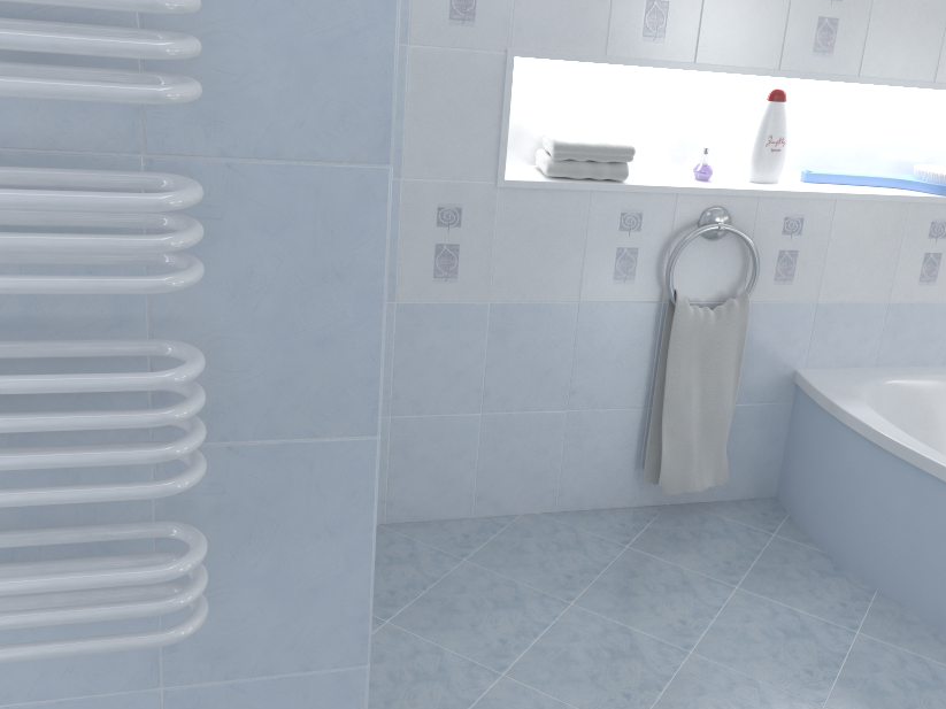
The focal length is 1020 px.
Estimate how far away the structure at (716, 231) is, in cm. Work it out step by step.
Opposite edges: (723, 209), (671, 304)
Real span ≈ 31.1 cm
Span in the image = √((723 - 671)² + (304 - 209)²) = 108 px
Depth = focal length × real span / span in the image = 1020 × 31.1 / 108 = 293.7 cm
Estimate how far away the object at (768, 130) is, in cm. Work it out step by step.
Opposite edges: (781, 89), (763, 183)
Real span ≈ 28.1 cm
Span in the image = √((781 - 763)² + (183 - 89)²) = 96 px
Depth = focal length × real span / span in the image = 1020 × 28.1 / 96 = 298.6 cm
